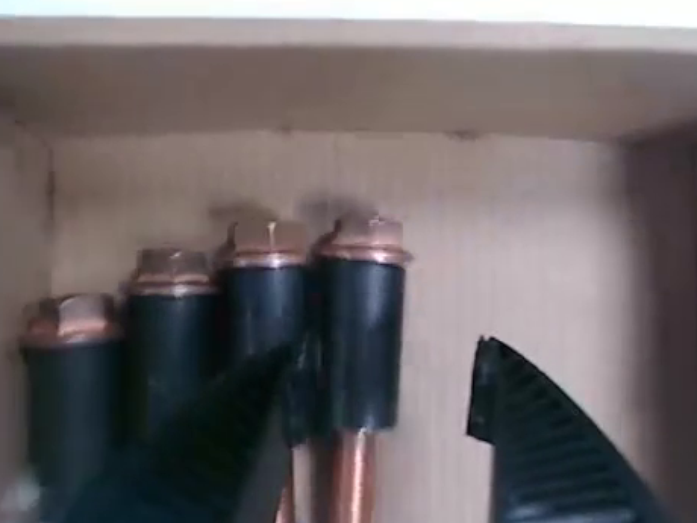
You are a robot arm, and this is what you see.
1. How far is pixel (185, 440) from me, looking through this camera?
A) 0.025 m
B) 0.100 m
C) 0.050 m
B)
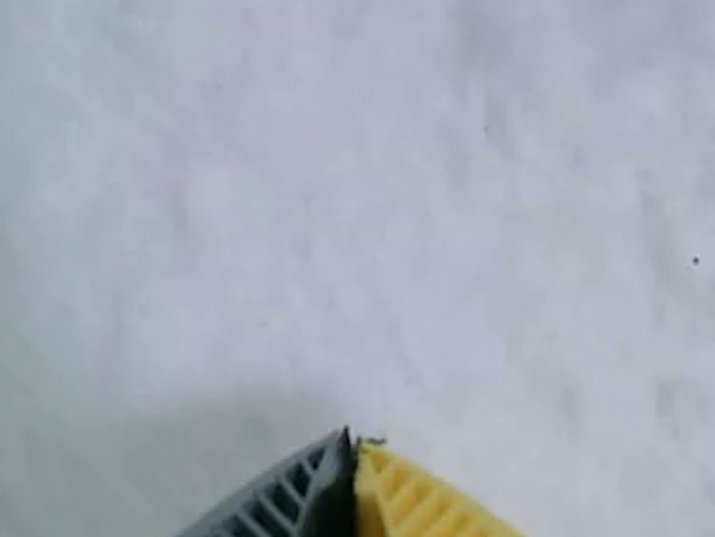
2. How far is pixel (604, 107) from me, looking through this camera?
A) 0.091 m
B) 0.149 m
B)
